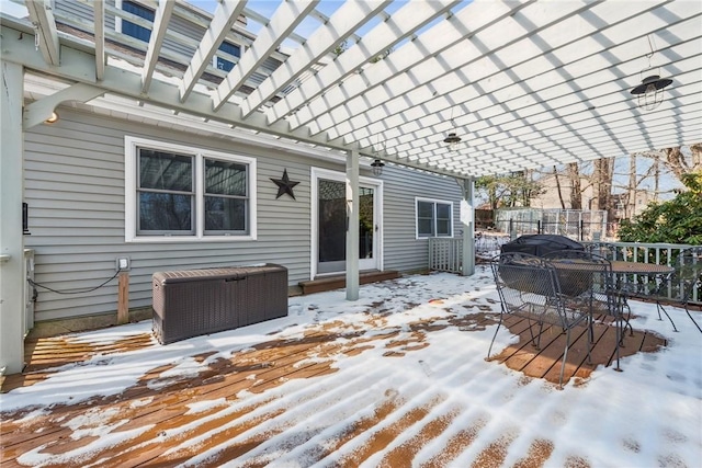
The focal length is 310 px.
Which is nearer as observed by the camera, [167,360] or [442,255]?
[167,360]

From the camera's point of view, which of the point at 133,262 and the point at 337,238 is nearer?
the point at 133,262

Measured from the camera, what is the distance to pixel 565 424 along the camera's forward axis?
1813mm

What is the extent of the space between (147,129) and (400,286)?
16.1 ft

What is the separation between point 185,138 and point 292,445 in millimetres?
4113

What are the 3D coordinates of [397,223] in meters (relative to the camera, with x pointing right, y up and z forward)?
(1.12, 0.26, 7.43)

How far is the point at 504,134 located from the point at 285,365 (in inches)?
164

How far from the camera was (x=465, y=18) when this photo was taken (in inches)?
85.0

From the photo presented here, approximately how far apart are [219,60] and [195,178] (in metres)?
4.40

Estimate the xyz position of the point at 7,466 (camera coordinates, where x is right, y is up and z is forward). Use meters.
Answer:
(-1.71, -1.15, 1.53)

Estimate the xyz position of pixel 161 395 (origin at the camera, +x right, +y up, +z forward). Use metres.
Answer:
(-1.35, -1.15, 2.20)

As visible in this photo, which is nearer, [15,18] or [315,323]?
[15,18]

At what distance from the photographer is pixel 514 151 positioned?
5.37m

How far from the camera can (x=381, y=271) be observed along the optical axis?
7.00 meters

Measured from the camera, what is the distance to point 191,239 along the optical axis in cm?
434

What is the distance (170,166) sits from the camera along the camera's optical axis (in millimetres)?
4203

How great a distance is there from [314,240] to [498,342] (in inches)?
141

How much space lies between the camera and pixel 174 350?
3004mm

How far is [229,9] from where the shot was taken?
6.39 feet

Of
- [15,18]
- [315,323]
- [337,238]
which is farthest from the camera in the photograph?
[337,238]

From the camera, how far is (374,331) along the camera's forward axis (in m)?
3.48

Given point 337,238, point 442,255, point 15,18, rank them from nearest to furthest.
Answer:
point 15,18, point 337,238, point 442,255

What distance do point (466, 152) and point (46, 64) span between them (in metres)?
5.34
